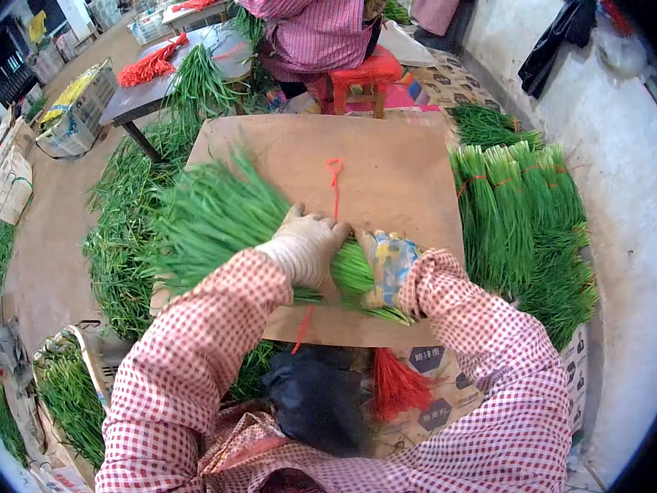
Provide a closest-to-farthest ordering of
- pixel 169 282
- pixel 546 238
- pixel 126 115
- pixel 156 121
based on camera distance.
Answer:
pixel 169 282 → pixel 126 115 → pixel 546 238 → pixel 156 121

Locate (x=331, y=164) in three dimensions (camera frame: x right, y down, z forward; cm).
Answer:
(0.7, -16.1, 47.9)

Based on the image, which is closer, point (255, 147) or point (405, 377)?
point (255, 147)

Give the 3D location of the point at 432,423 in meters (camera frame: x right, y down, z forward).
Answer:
(0.383, 0.626, 0.676)

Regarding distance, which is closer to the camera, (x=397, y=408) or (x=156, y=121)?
(x=397, y=408)

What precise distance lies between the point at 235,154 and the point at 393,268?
39.7cm

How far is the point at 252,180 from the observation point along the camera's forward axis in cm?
43.4

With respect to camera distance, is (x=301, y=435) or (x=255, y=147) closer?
(x=301, y=435)

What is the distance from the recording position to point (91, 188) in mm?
937

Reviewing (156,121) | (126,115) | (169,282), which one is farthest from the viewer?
(156,121)

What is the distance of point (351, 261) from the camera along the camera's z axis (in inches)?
14.12

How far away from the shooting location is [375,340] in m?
0.40

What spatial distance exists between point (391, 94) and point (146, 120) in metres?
1.34

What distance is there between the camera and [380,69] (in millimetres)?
701

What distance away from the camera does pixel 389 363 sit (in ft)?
2.35

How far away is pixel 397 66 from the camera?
2.384 ft

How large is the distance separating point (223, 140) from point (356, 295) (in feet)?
1.43

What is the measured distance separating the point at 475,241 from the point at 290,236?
646 mm

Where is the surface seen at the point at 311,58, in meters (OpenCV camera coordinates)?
(-0.044, -0.601, 0.641)

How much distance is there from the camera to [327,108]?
100.4 centimetres

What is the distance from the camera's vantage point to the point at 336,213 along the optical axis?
0.46 meters

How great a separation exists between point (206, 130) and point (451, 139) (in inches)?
41.96

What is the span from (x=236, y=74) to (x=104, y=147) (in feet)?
4.04
